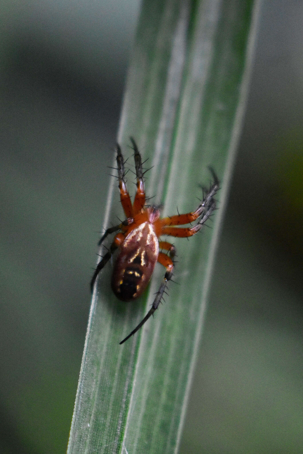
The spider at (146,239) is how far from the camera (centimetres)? 4.1
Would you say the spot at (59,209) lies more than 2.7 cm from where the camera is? Yes.
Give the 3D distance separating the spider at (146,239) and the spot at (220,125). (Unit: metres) 0.011
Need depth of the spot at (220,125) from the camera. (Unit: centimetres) 3.5
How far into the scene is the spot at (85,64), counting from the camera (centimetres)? 5.0
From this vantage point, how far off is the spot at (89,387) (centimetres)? 3.2
